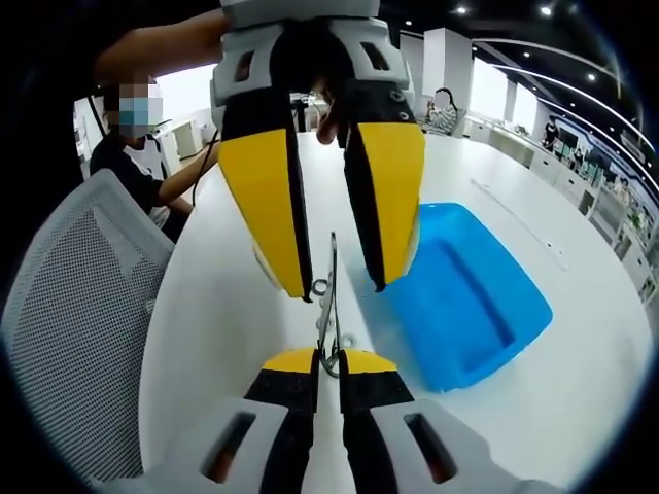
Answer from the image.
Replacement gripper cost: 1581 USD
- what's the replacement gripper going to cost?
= The replacement gripper costs 1581 USD.
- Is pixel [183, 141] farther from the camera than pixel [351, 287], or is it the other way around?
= pixel [183, 141]
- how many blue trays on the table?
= Just one
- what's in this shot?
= Yellow-tipped grippers over a white table with a blue tray and some small metal parts, with a masked person seated at the left and an office behind.
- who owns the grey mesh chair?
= Can't tell who owns the chair from a photo.
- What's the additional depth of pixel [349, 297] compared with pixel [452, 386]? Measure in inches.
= 3.8
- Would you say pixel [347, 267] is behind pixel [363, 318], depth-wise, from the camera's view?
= Yes.
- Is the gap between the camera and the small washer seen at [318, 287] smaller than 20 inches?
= Yes.
